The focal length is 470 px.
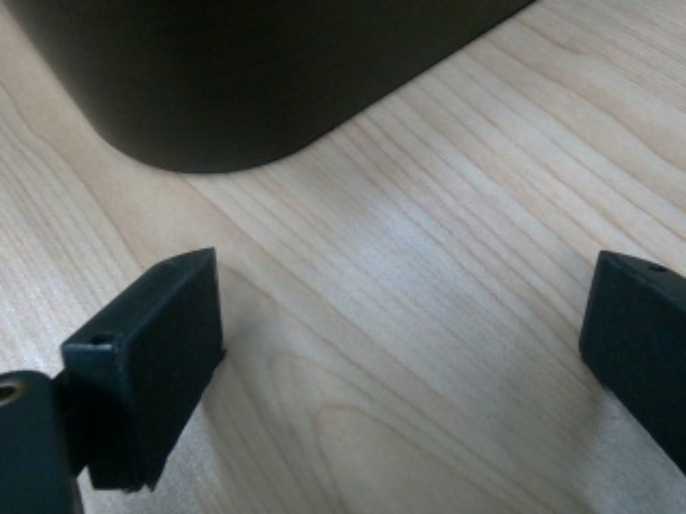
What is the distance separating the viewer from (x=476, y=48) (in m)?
0.144

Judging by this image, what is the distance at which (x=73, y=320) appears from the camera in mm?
106

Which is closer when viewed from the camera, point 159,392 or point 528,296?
point 159,392

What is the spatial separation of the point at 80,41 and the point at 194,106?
0.024m

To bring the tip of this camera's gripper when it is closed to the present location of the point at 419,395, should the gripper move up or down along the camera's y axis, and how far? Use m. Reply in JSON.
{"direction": "down", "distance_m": 0.022}

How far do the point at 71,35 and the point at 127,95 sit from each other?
0.015 m

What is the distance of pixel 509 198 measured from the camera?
0.385ft

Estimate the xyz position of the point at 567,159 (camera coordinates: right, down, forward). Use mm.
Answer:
(60, -26, 123)

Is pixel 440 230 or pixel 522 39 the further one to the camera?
pixel 522 39

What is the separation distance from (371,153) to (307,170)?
0.059ft

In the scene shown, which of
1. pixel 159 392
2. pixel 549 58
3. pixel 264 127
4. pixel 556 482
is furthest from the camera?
pixel 549 58

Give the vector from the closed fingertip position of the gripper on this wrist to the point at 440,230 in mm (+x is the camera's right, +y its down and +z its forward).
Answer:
(12, -13, 2)

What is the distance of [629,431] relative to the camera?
91 mm

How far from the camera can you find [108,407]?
6.0 centimetres

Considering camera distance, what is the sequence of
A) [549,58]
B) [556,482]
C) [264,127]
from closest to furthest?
[556,482] < [264,127] < [549,58]

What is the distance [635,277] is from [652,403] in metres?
0.020

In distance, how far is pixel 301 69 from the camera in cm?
10.5

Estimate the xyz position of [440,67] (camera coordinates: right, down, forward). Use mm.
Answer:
(30, -58, 140)

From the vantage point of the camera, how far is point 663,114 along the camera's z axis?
0.424ft

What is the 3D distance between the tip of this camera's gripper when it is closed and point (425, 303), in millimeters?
11

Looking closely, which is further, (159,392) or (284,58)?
(284,58)

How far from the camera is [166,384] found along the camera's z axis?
0.068m

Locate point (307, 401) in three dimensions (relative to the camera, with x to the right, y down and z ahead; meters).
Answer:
(-0.007, 0.030, 0.096)

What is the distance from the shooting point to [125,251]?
11.4 centimetres

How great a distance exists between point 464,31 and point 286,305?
9.7cm

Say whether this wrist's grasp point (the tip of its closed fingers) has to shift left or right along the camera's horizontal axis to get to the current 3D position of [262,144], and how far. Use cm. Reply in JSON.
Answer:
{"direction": "left", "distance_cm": 3.2}
